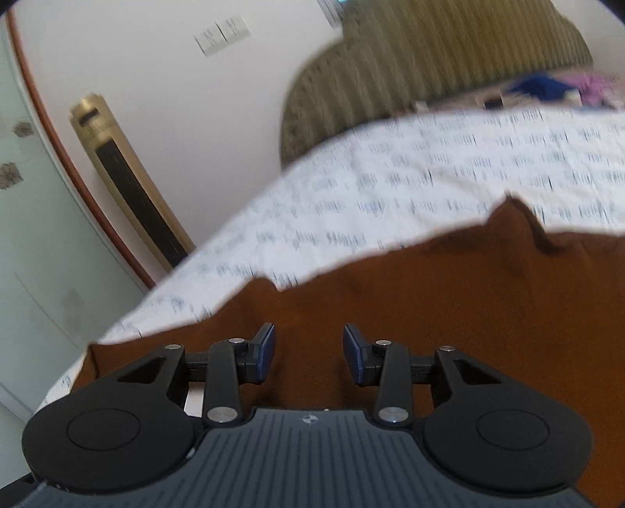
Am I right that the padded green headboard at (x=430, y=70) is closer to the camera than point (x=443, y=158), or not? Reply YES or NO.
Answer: NO
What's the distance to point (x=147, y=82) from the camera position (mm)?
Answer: I'd say 761 mm.
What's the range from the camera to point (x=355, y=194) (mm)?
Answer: The depth is 390 mm.
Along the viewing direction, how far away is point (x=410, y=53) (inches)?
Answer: The camera is 31.6 in from point (x=410, y=53).
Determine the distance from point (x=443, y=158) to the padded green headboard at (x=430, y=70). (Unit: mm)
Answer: It comes to 776 mm.
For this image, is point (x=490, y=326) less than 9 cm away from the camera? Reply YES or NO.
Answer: NO
